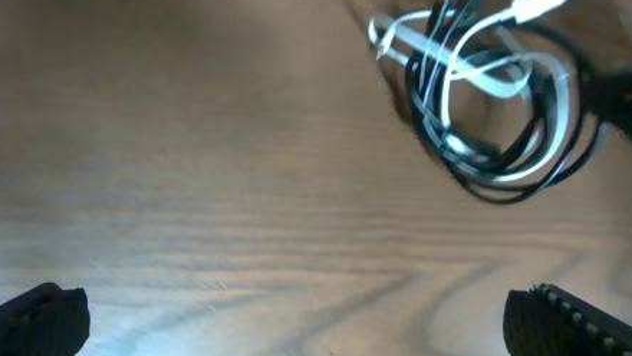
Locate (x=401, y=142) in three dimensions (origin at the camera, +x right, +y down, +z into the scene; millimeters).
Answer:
(58, -25, 322)

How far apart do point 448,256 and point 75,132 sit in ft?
0.84

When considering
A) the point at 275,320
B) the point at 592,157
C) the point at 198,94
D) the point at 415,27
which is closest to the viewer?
the point at 198,94

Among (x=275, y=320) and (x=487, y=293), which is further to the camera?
(x=487, y=293)

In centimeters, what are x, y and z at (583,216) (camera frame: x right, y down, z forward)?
(23.8, 3.3, 42.4)

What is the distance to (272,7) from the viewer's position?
27.5 cm

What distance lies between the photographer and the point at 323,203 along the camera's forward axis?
29.1 cm

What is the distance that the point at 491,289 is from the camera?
36.3cm

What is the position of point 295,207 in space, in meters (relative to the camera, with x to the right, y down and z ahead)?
(-0.013, 0.017, 0.281)

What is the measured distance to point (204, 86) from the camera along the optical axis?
0.834ft

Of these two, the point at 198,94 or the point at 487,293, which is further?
the point at 487,293

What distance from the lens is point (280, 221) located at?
276mm

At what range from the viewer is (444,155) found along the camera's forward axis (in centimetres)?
33.5

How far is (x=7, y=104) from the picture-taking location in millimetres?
208

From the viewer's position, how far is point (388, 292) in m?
0.32

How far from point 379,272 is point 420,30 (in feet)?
0.56

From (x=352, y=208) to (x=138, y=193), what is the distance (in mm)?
132

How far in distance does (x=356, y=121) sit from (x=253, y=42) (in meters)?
0.08

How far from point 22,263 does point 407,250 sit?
0.743 feet

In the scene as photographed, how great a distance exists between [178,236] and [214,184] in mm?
33

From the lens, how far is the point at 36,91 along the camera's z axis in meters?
0.21

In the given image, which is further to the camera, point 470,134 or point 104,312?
point 470,134

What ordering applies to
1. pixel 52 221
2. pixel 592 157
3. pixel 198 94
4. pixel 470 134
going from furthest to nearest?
pixel 592 157 → pixel 470 134 → pixel 198 94 → pixel 52 221
